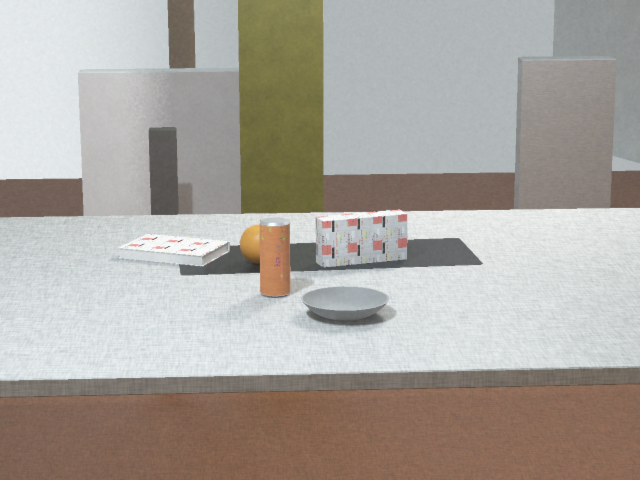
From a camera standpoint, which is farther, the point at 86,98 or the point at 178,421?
the point at 86,98

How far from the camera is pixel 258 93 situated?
4.389 m

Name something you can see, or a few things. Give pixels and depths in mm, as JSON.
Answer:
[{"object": "book", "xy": [174, 250], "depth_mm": 2876}, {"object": "can", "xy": [274, 257], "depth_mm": 2611}]

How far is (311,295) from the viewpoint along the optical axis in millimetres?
2561

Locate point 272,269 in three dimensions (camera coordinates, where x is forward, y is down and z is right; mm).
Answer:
(2617, 51, -83)

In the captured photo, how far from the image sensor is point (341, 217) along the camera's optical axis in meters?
2.835

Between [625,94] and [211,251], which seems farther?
[625,94]

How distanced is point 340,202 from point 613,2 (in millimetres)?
1992

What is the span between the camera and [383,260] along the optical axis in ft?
9.410

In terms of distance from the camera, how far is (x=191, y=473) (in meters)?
3.733

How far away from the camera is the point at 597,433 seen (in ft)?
13.088

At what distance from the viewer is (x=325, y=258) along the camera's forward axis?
2.825 m

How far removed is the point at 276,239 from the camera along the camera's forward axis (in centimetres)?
260.4

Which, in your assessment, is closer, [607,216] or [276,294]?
[276,294]

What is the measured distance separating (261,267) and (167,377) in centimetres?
44.8

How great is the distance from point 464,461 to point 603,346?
1499 mm

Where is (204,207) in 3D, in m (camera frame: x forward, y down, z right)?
(4.908, -0.106, -0.376)

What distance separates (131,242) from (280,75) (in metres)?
1.540
